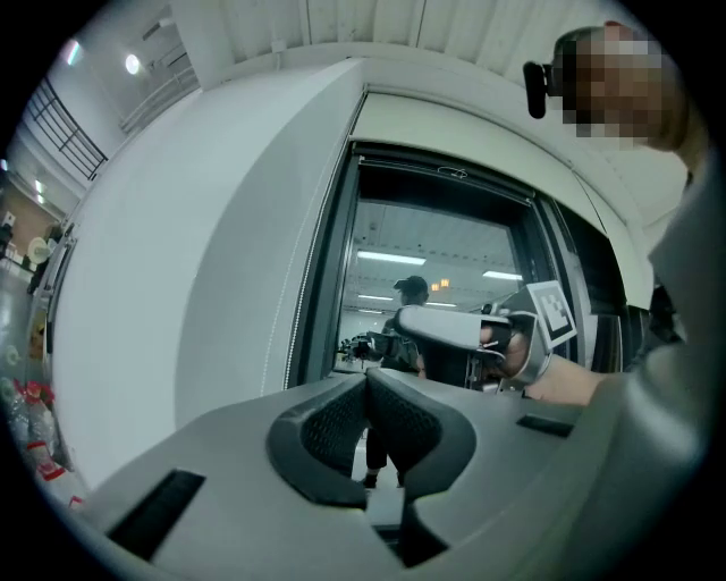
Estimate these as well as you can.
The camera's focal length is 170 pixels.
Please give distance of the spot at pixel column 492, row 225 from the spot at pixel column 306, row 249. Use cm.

84.2 cm.

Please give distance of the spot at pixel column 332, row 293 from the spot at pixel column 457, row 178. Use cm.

62.9 cm.

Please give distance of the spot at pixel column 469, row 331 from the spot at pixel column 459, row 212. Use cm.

73.4 cm.

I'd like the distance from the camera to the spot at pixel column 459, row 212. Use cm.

67.0 cm.

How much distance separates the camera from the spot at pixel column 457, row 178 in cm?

54.0 cm.

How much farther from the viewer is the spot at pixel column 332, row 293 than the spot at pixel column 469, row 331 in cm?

24.9 cm.

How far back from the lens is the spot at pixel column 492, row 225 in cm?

68.0 cm.

